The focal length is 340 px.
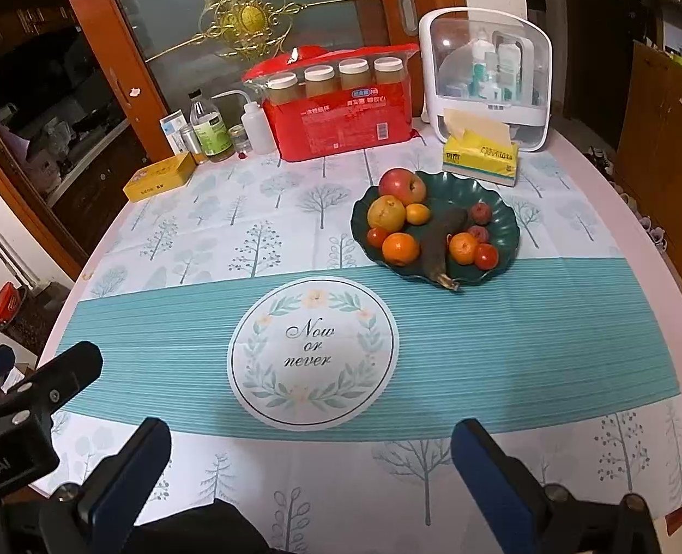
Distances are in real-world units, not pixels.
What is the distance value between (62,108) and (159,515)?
2.357 m

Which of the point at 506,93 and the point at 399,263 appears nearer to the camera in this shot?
the point at 399,263

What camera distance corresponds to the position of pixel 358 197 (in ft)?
1.827

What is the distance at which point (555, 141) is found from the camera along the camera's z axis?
0.637 m

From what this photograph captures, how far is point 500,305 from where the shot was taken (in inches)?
14.74

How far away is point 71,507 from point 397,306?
14.78 inches

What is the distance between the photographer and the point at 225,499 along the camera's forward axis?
0.266 m

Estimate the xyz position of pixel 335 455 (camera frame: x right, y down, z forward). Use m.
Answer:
(-0.003, 0.172, 0.289)

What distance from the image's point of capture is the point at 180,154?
758 mm

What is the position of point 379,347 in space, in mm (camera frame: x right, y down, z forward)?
(44, 78, 362)

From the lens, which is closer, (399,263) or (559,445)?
(559,445)

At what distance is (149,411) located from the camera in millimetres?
344

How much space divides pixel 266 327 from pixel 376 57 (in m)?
0.532

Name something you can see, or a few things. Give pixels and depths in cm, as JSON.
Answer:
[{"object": "dark green plate", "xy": [506, 220], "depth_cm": 44.1}, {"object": "yellow pear", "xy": [386, 211], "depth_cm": 43.9}, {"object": "red apple", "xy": [400, 184], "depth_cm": 46.5}, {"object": "dark banana", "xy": [438, 244], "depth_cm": 40.5}]

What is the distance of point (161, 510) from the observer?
0.256 metres

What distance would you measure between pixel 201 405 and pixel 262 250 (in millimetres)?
252

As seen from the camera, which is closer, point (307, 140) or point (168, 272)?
point (168, 272)

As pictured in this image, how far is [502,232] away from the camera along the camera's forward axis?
43.0 centimetres
